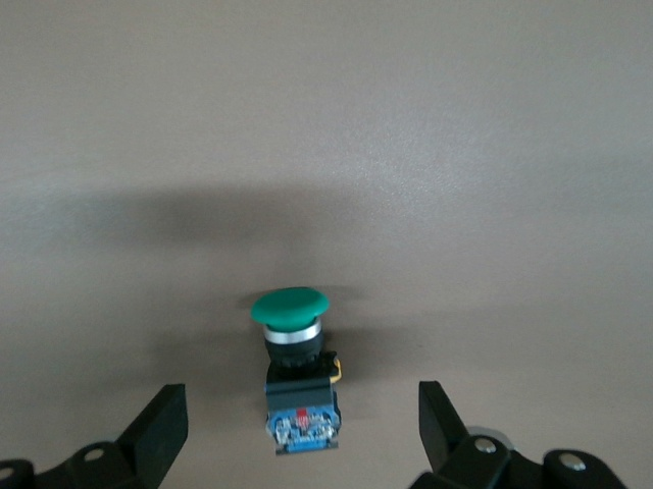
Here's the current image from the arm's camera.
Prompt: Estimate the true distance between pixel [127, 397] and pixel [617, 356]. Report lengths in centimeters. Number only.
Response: 28.0

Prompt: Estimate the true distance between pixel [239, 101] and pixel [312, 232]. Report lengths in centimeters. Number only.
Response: 7.6

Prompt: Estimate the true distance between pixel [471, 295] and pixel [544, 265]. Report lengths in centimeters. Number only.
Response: 4.3

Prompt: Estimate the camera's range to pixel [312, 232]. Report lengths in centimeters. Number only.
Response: 21.0

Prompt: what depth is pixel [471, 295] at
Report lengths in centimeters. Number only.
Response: 21.7

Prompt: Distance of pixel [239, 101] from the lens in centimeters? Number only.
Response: 19.9

